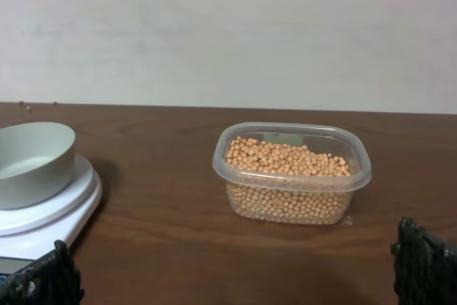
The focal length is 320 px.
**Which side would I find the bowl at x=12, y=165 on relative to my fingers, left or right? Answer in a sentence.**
The answer is left.

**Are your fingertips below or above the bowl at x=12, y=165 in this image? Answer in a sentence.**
In the image, the fingertips are below the bowl at x=12, y=165.

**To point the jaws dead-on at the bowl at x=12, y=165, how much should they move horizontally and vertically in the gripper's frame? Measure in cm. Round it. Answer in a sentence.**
The gripper should go 25 centimeters to the left and 10 centimeters down.

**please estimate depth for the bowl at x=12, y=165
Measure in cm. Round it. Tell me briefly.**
Roughly 38 centimeters.

